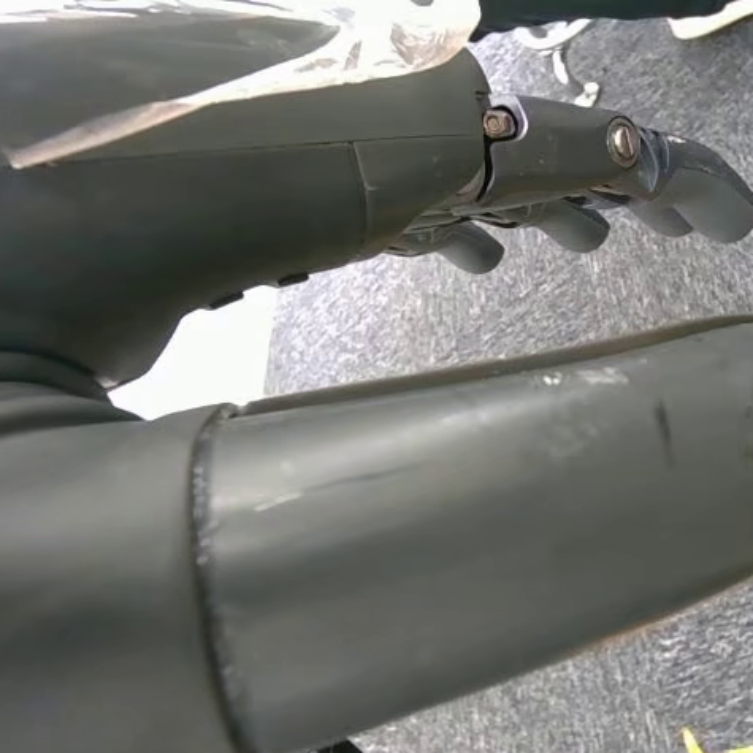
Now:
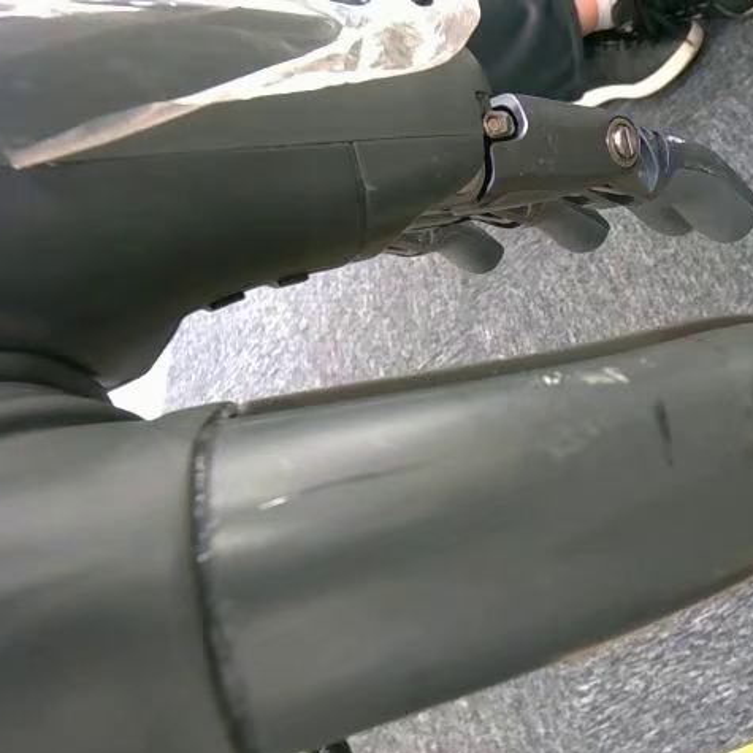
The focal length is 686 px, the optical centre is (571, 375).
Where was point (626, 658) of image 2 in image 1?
[715, 620]
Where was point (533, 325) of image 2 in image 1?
[645, 261]
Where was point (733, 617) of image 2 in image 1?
out of view
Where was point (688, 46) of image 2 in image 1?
out of view
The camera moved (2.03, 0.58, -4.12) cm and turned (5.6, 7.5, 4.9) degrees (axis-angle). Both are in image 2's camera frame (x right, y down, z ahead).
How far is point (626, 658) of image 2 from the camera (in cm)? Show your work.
Same point in image 1: (715, 620)
Lens distortion: small
Corrected for the turn = (715, 620) rotated by (-5.6, -7.5, -4.9) degrees = (651, 683)
Shift in x = 651 - 626 = 25 px
Pixels from centre = 651 - 571 = 80 px
Depth = (focal length × move right - pixels from centre × move ahead) / shift = (686 × 2.03 - 80 × (-4.12)) / 25 = (1392.58 - (-329.6)) / 25 = 1722.18 / 25 = 68.9 cm
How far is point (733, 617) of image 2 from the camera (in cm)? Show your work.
Same point in image 1: out of view, so can't triangulate
Depth ≈ 64.0 cm
